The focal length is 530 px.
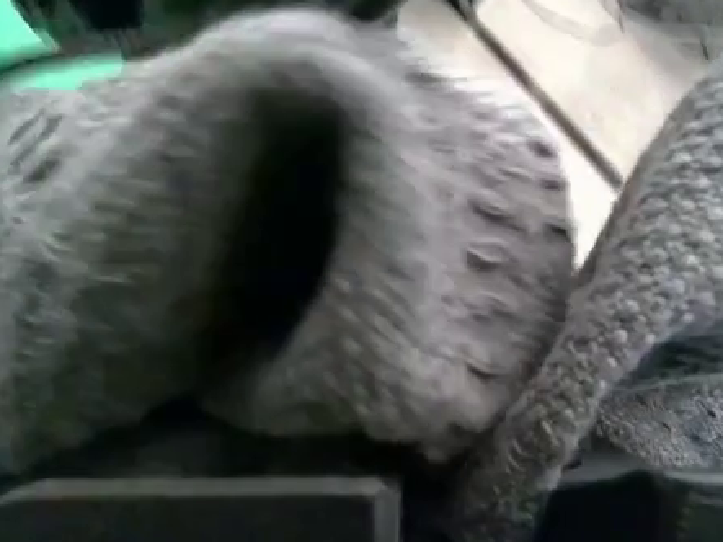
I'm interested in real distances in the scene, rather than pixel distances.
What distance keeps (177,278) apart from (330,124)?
3.0cm

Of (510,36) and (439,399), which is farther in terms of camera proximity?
(510,36)

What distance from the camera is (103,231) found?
71 millimetres

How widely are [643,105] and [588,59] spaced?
33.7 cm

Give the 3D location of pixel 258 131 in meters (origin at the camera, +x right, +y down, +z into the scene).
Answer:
(-0.013, -0.018, 0.070)

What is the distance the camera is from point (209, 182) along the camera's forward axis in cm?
7.2

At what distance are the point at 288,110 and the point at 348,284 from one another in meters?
0.024

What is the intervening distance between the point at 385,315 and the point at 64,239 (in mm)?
44

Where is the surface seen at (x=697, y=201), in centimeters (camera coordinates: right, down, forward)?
(4.8, -1.0, 7.3)

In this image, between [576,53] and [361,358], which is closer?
[361,358]

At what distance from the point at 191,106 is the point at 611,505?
66mm

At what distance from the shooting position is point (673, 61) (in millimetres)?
2668

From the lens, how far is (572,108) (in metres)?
2.253

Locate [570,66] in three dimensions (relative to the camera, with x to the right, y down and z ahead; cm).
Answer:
(96.3, -94.3, 240.4)

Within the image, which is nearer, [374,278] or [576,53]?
[374,278]

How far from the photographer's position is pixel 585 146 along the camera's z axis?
2.162 meters

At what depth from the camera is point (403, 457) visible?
0.067 meters

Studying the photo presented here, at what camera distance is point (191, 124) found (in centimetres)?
6.9

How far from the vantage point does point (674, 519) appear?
40 mm

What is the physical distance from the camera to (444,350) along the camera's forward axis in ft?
0.224

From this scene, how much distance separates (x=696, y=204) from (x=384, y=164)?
0.045 metres
